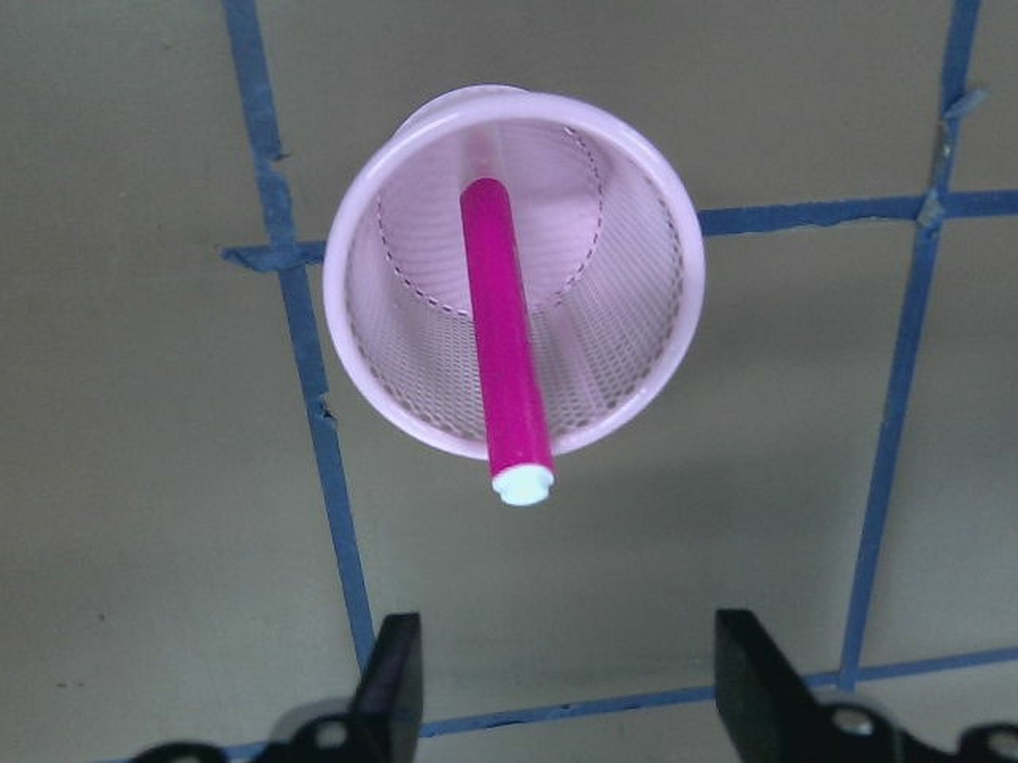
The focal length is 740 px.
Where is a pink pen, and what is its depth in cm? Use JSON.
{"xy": [520, 461], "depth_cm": 17.6}
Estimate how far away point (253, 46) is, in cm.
23.5
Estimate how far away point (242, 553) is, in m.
0.316
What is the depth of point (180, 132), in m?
0.244
